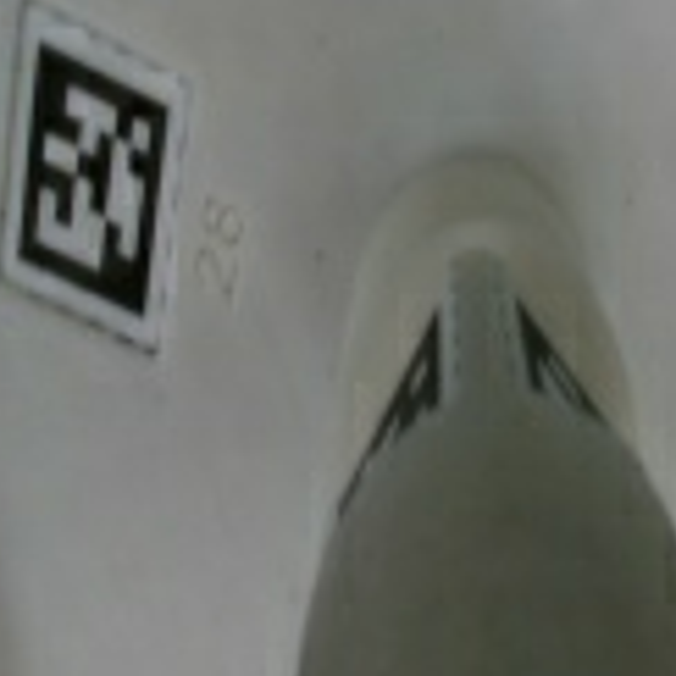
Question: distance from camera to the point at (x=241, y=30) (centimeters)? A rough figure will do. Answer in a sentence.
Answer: The point at (x=241, y=30) appears at a camera distance of 14 cm.

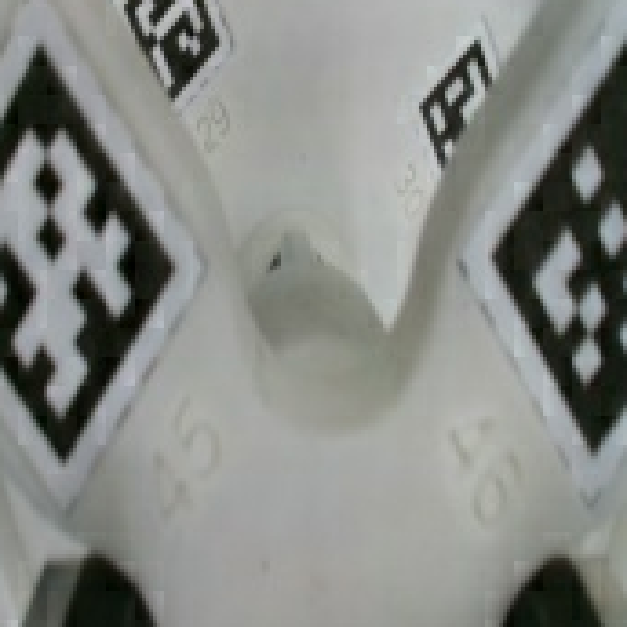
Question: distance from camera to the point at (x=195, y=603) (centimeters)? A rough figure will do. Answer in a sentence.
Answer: The point at (x=195, y=603) appears at a camera distance of 7 cm.

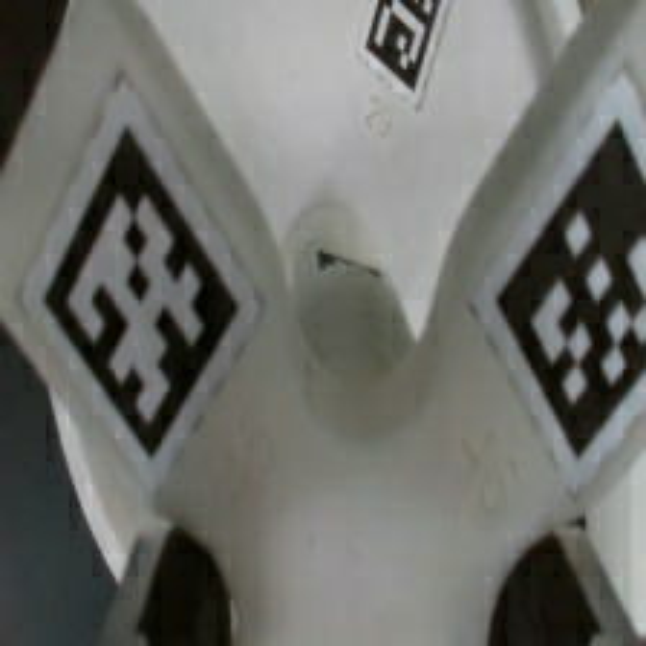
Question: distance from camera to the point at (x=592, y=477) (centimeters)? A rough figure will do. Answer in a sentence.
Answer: The point at (x=592, y=477) appears at a camera distance of 7 cm.

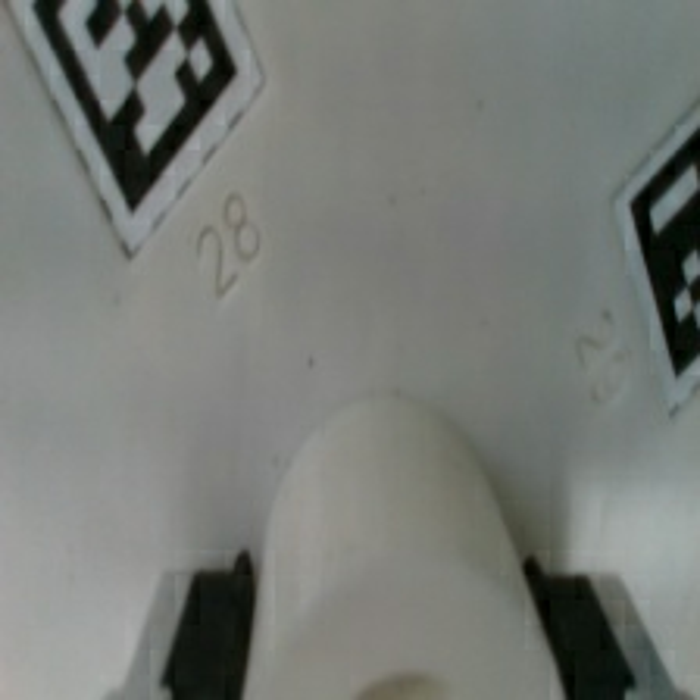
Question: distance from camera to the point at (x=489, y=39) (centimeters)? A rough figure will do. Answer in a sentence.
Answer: The point at (x=489, y=39) appears at a camera distance of 8 cm.

